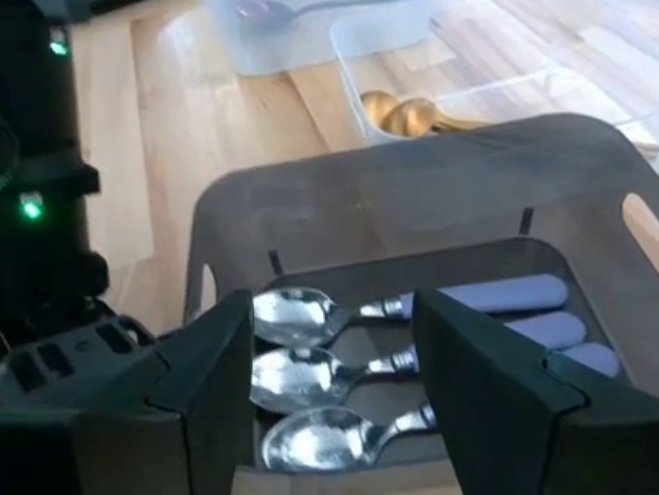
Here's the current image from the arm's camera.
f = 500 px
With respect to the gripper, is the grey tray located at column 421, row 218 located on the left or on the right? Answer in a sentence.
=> To reach the grey tray located at column 421, row 218, the hand has to go right.
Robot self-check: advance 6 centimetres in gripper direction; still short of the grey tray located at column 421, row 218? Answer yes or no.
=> Yes
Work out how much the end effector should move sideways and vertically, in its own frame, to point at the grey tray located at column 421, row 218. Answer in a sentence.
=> In gripper coordinates, pointing the fingers straight at the grey tray located at column 421, row 218 calls for a shift of 5.8 centimetres right and 3.8 centimetres down.
